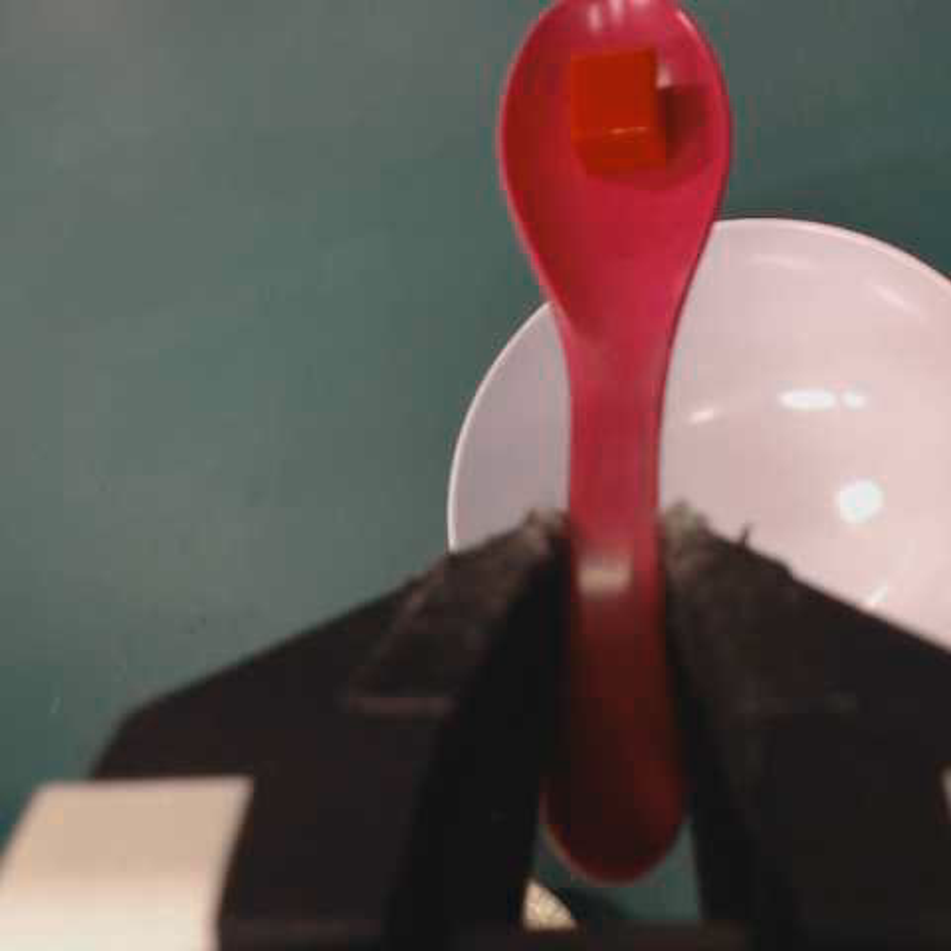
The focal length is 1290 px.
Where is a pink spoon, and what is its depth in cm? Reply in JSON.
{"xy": [615, 377], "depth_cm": 16.4}
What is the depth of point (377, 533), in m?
0.409
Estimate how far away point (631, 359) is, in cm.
16.4
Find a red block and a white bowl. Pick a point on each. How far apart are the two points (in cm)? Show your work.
Red block: pixel (615, 109), depth ≈ 16.6 cm
White bowl: pixel (874, 448), depth ≈ 36.6 cm
Offset across the image ≈ 8.1 cm
Depth offset = 36.6 - 16.6 = 20.0 cm
Distance = sqrt(offset across the image^2 + depth offset^2) = sqrt(8.1^2 + 20.0^2) = 21.6 cm
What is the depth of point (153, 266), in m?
0.465
